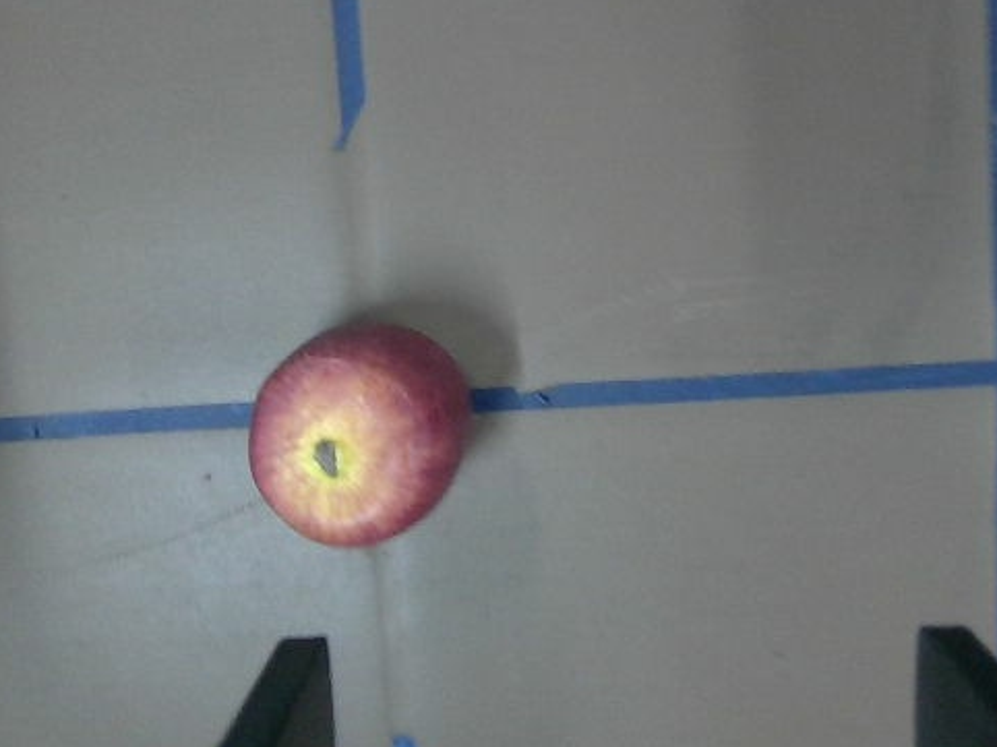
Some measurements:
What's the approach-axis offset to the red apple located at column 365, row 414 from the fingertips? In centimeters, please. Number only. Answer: 15.7
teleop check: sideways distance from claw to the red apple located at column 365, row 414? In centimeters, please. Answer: 7.2 left
